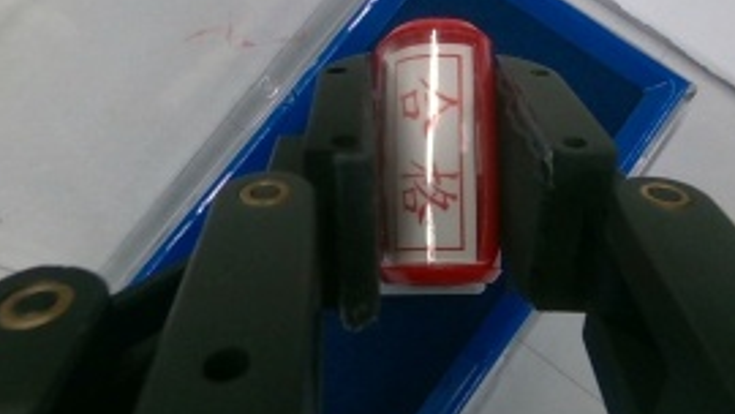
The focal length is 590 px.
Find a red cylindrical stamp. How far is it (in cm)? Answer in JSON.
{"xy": [434, 74], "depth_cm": 10.6}
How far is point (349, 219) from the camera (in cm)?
8.5
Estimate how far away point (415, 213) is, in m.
0.103
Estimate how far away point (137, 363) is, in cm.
6.9
